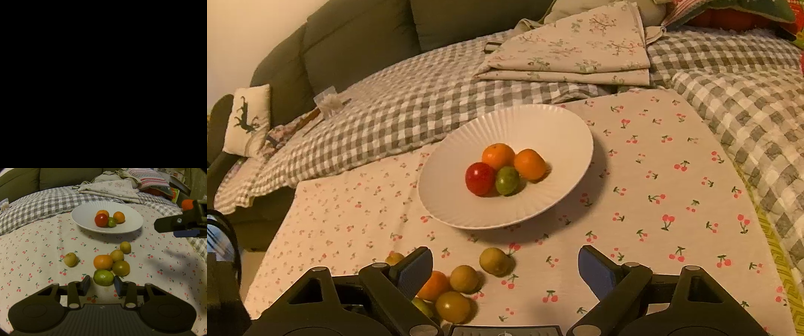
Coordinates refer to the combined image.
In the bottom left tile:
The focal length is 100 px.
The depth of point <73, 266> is 188 mm.
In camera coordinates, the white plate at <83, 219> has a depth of 266 mm.
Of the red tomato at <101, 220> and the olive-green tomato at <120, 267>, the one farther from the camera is the red tomato.
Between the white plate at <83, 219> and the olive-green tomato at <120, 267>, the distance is 183 mm.
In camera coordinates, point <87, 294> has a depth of 150 mm.
